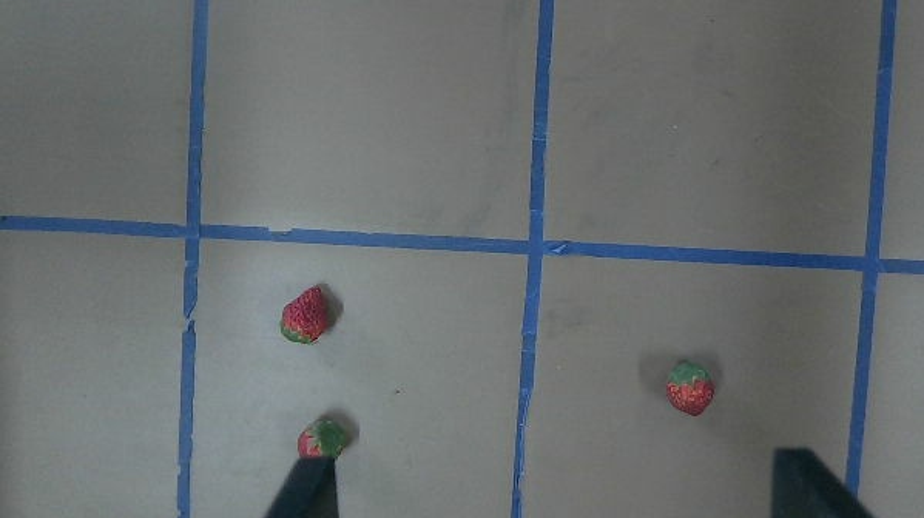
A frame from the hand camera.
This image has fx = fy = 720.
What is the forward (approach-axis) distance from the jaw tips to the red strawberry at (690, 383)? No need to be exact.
About 12in, forward only.

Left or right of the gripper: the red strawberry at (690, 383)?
That's right.

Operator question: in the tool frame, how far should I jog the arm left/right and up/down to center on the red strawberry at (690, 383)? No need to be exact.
Go 5in right and 4in down.

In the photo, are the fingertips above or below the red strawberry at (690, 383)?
In the photo, the fingertips are below the red strawberry at (690, 383).

